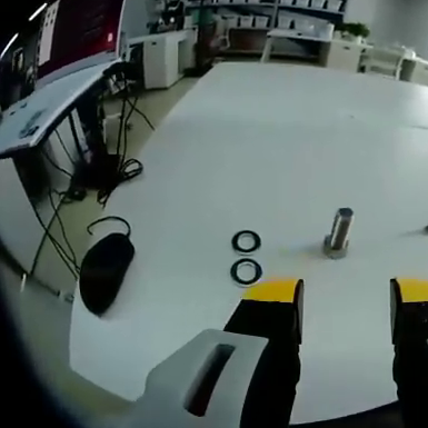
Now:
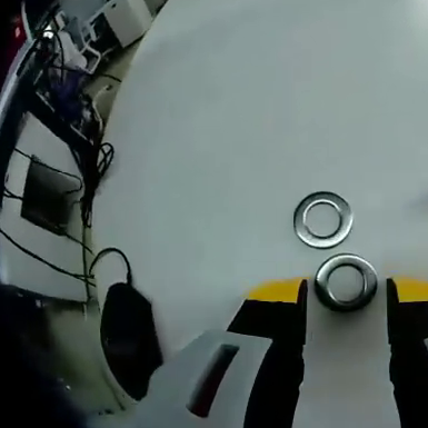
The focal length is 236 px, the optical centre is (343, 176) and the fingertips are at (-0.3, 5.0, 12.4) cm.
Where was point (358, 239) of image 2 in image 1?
[260, 256]
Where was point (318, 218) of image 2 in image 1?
[244, 242]
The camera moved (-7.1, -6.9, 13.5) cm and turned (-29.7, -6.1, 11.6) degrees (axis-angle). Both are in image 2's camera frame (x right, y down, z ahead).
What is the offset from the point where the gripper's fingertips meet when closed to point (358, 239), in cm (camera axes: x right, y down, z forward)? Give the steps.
Same point in image 1: (260, 256)
Lens distortion: too large to triangulate
Depth by eye ≈ 14.2 cm
Right of the camera = (x - centre x) · depth / focal length = (358 - 343) · 14.2 / 236 = 0.9 cm
Down from the camera = (y - centre y) · depth / focal length = (239 - 176) · 14.2 / 236 = 3.8 cm
From the fingertips = (right, down, depth) - fingertips = (0.9, 3.8, 14.2) - (-0.3, 5.0, 12.4) = (1.2, -1.2, 1.8) cm
Between the fingers? no
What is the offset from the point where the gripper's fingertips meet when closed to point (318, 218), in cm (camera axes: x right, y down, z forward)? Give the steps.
Same point in image 1: (244, 242)
Lens distortion: too large to triangulate
Depth by eye ≈ 14.7 cm
Right of the camera = (x - centre x) · depth / focal length = (318 - 343) · 14.7 / 236 = -1.6 cm
Down from the camera = (y - centre y) · depth / focal length = (218 - 176) · 14.7 / 236 = 2.6 cm
From the fingertips = (right, down, depth) - fingertips = (-1.6, 2.6, 14.7) - (-0.3, 5.0, 12.4) = (-1.3, -2.4, 2.3) cm
Between the fingers? no
